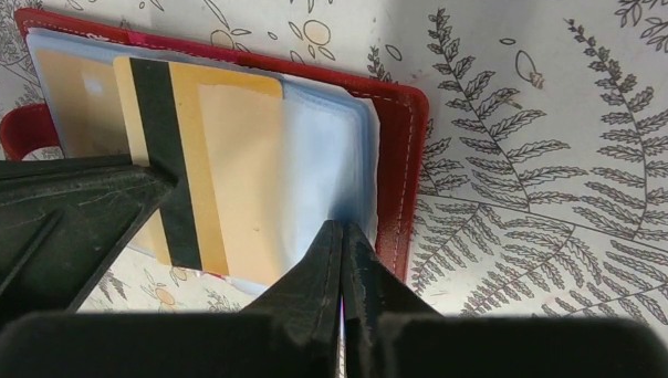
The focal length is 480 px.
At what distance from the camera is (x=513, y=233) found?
13.0 centimetres

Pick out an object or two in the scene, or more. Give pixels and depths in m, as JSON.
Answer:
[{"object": "card holder", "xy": [403, 157], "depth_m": 0.132}]

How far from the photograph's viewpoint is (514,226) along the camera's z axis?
0.421ft

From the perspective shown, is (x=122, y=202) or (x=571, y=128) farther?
(x=122, y=202)

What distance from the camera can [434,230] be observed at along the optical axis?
0.14m

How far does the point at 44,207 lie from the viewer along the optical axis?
6.24 inches

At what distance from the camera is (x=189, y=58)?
14.4 centimetres

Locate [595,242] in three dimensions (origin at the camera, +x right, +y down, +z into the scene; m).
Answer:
(0.066, 0.014, 0.120)

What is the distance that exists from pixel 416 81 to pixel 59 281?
141 millimetres

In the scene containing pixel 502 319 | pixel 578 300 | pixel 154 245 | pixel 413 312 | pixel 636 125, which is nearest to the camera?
pixel 502 319

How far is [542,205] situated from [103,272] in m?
0.15

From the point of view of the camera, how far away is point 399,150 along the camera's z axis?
13.1 centimetres

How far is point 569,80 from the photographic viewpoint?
102 mm

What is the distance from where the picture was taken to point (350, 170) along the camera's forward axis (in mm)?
133

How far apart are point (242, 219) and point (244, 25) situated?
64mm

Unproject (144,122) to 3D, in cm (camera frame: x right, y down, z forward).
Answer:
(-6.1, -2.2, 15.4)

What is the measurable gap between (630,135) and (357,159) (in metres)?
0.07

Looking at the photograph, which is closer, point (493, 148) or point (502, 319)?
point (502, 319)
